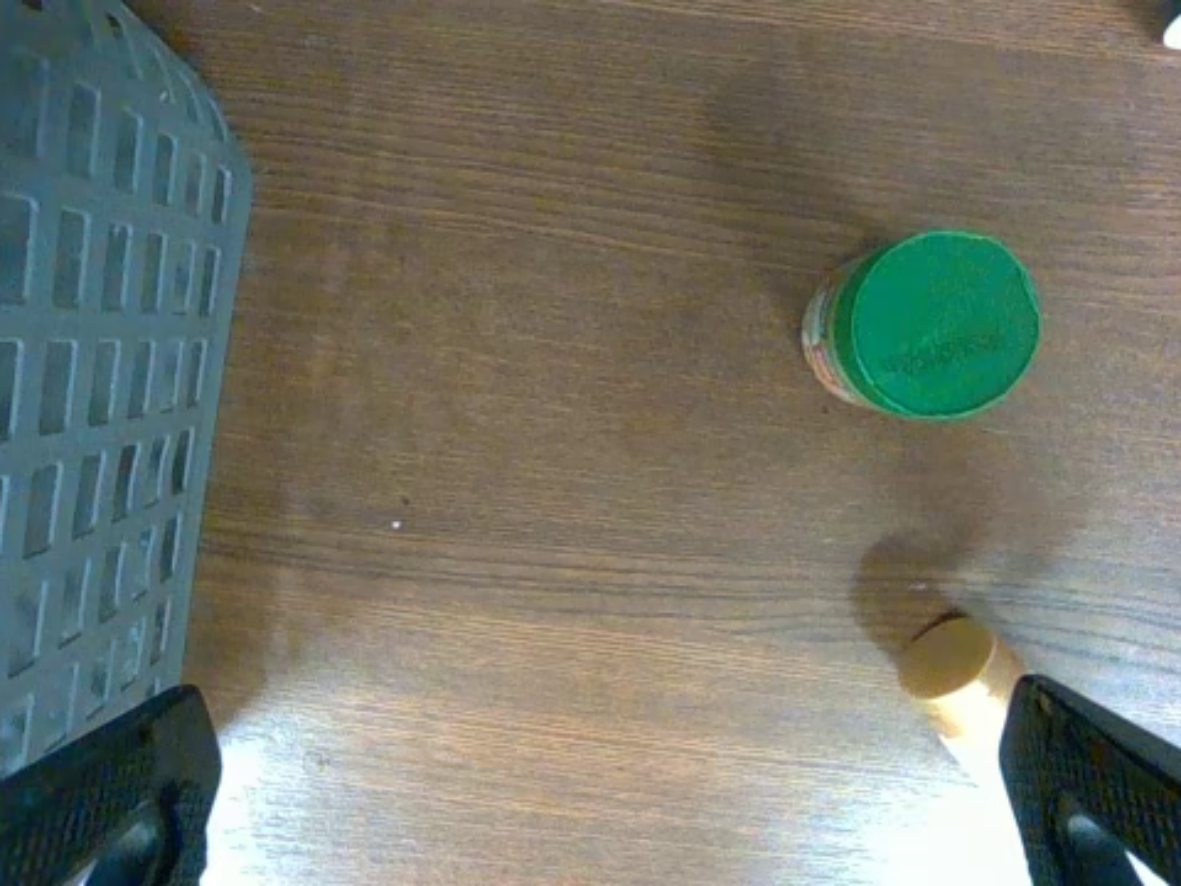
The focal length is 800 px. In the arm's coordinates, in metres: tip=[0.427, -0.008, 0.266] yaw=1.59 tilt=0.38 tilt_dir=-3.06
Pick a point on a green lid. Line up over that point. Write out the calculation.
Green lid: pixel (938, 308)
Where the gripper would land: (628, 472)
Gap right in the image ≈ 0.107 m
Gap up in the image ≈ 0.068 m
Image right, in the arm's axes = (cos(yaw), sin(yaw)) = (cos(1.59), sin(1.59)) = (-0.019, 1.000)
Image up, in the arm's axes = (-sin(yaw), cos(yaw)) = (-1.000, -0.019)
Move = gap right × image right + gap up × image up = 0.107 × (-0.019, 1.000) + 0.068 × (-1.000, -0.019) = (-0.070, 0.106) m
New position = tip + move = (0.427, -0.008) + (-0.070, 0.106) = (0.357, 0.098) m
Distance to move = √((-0.070)² + 0.106²) = 0.127 m
Lined up to begin with (within 0.02 m)? 0.127 ≥ 0.02, so no
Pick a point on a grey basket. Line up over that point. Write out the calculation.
Grey basket: pixel (40, 175)
Where the gripper would land: (628, 472)
Gap right in the image ≈ -0.155 m
Gap up in the image ≈ 0.094 m
Image right, in the arm's axes = (cos(yaw), sin(yaw)) = (cos(1.59), sin(1.59)) = (-0.019, 1.000)
Image up, in the arm's axes = (-sin(yaw), cos(yaw)) = (-1.000, -0.019)
Move = gap right × image right + gap up × image up = -0.155 × (-0.019, 1.000) + 0.094 × (-1.000, -0.019) = (-0.091, -0.157) m
New position = tip + move = (0.427, -0.008) + (-0.091, -0.157) = (0.336, -0.165) m
Distance to move = √((-0.091)² + (-0.157)²) = 0.181 m
Lined up to begin with (within 0.02 m)? 0.181 ≥ 0.02, so no
